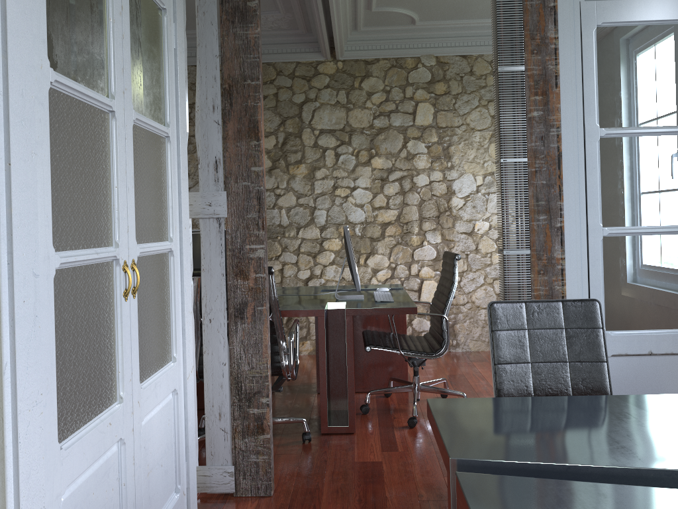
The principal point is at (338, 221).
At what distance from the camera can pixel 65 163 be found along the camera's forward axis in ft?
4.74

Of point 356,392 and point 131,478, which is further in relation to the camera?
point 356,392

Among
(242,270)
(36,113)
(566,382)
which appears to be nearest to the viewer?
(36,113)

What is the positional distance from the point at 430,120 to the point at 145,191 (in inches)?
155

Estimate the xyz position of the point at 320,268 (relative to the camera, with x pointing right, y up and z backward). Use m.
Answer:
(-0.18, -0.44, -5.55)

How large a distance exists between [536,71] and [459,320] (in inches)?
132

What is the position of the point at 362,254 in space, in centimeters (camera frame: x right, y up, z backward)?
(22, -31, -553)

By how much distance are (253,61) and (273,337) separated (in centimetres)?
142

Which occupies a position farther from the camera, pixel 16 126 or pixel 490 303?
pixel 490 303

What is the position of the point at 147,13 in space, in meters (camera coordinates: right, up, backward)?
(-0.67, 0.73, -2.06)

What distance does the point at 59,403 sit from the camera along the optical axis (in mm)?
1384

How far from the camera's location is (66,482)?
4.50 ft

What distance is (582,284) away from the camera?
2544mm

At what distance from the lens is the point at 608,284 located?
2.55 m

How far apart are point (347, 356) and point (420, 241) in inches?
89.6

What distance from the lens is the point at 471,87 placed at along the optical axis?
550 cm

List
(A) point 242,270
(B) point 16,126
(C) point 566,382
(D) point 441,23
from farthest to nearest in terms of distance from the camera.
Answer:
1. (D) point 441,23
2. (A) point 242,270
3. (C) point 566,382
4. (B) point 16,126

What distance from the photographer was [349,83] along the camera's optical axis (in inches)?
218

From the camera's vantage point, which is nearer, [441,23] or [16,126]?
[16,126]

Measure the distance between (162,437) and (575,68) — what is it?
2231 millimetres

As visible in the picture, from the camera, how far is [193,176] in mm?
5581

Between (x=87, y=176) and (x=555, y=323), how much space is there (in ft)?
5.61

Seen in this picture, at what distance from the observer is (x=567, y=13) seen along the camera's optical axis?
2.55 meters
